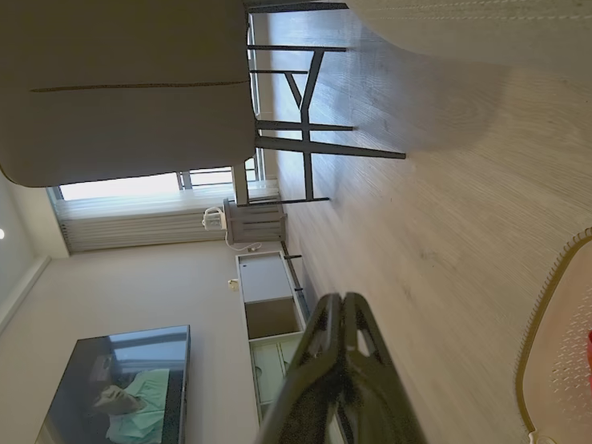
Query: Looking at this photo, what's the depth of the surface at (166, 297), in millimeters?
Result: 3165 mm
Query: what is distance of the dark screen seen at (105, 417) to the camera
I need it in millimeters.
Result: 2253 mm
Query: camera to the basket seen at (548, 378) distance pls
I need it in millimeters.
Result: 443 mm
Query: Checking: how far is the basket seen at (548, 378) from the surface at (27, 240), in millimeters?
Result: 4212 mm
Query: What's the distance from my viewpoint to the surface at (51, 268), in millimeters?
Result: 3696 mm
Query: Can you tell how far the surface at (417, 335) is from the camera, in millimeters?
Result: 1096 mm
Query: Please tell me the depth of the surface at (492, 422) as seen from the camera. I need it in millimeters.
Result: 766 mm
